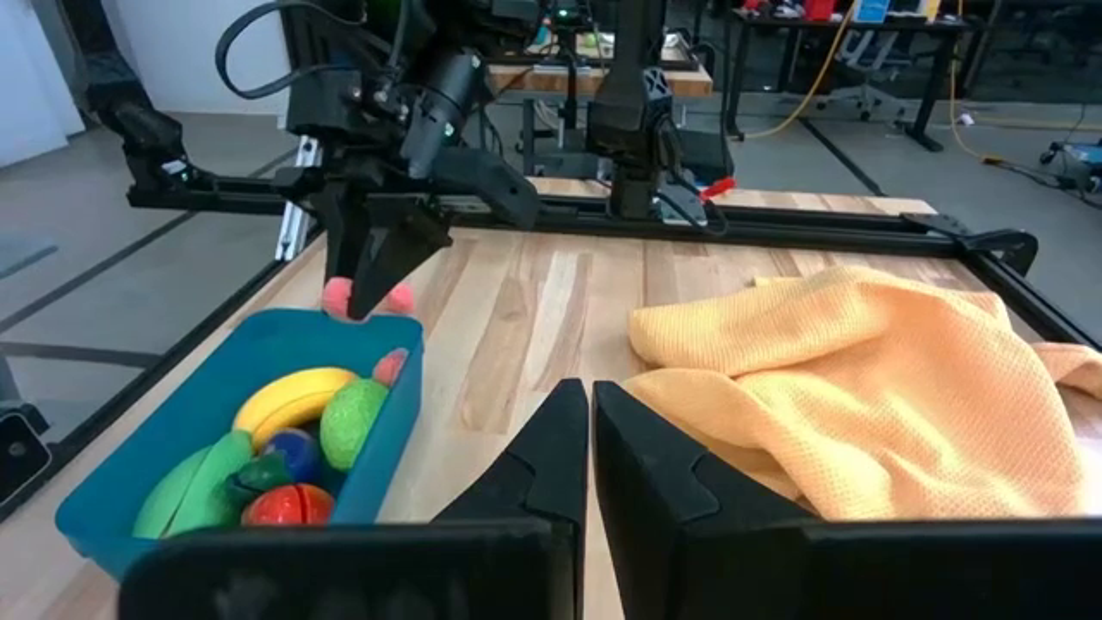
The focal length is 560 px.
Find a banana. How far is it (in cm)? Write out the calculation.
Location: (288, 403)
Edges: (282, 378), (306, 420)
Apparent span = √((306 − 282)² + (420 − 378)²) = 48 px
Real span ≈ 3.2 cm
Distance = focal length × real span / apparent span = 560 × 3.2 / 48 = 37.3 cm
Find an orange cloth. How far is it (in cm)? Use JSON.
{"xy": [851, 378], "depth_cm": 40.3}
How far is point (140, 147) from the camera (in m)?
0.661
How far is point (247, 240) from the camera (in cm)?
259.8
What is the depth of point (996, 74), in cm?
419.6
